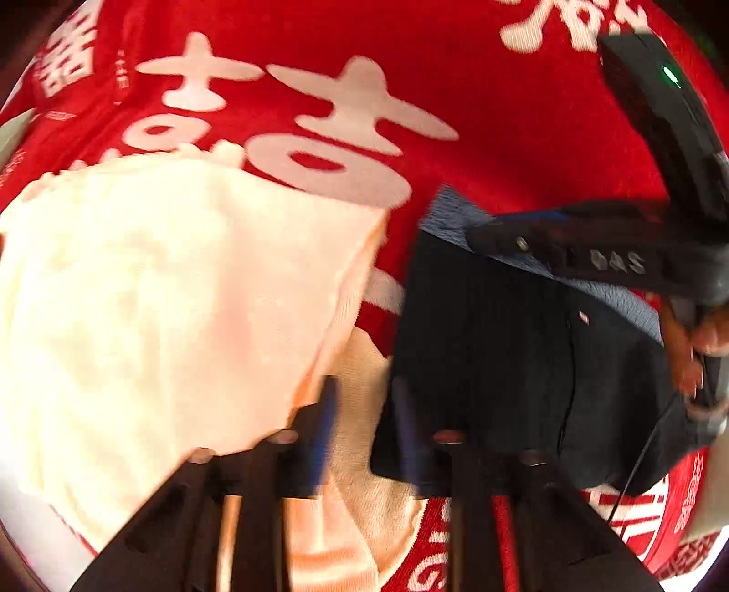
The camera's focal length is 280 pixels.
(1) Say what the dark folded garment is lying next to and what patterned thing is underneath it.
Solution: The dark garment lies next to a cream-colored cloth, on top of a red fabric with pale characters.
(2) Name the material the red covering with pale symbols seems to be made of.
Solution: Soft woven or knitted fabric
(3) Quick one: point 232,484 nearer the lens than the spot seen at 501,354? Yes or no?
Solution: yes
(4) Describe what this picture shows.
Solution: A wrist-view camera looks down on a cream cloth and a dark garment lying on a red fabric with pale Chinese-style characters, with black gripper jaws at the bottom and a hand holding a black device at the right.
(5) What distance separates the tiny pale tag seen at 583,317 from the spot seen at 501,354 (millimetres)? Number only.
Solution: 100
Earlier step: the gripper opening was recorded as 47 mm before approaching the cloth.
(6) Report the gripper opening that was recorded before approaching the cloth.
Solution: The recorded gripper opening was 47 mm.
(7) Distance between point 426,374 and point 454,241 please
In millimetres, please. Number only.
Solution: 95
(8) What distance separates the tiny pale tag seen at 583,317 from the camera (millimetres)? Number only.
Solution: 191
